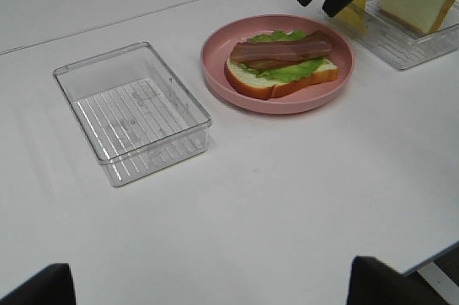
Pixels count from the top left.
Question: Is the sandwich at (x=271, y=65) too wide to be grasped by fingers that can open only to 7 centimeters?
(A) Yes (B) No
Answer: (A)

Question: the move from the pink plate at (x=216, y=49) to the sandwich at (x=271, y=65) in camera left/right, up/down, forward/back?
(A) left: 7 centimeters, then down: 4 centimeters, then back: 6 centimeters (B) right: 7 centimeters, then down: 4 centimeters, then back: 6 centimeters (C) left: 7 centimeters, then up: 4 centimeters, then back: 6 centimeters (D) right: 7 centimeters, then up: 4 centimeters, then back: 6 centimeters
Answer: (B)

